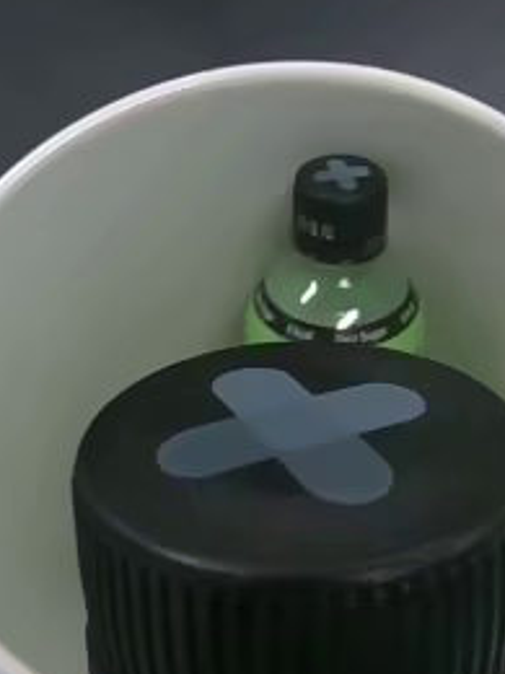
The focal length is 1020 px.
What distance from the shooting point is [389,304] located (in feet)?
1.119

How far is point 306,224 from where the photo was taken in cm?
33.0

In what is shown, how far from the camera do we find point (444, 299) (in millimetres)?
372

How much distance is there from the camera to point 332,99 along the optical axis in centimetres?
32.6

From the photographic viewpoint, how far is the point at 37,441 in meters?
0.345

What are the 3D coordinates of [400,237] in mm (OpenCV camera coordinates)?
(51, -33, 361)

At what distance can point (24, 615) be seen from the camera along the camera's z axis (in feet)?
0.926

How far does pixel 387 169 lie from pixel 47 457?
14.7 cm

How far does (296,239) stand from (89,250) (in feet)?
0.220

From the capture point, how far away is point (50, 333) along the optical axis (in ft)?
1.127

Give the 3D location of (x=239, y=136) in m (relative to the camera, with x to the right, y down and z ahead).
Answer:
(-0.003, -0.062, 0.339)

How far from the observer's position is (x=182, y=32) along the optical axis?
1692 mm

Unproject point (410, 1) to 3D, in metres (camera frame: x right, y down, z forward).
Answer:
(0.246, -0.505, 1.667)

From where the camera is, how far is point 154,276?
369 millimetres

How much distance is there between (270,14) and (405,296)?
1.423m
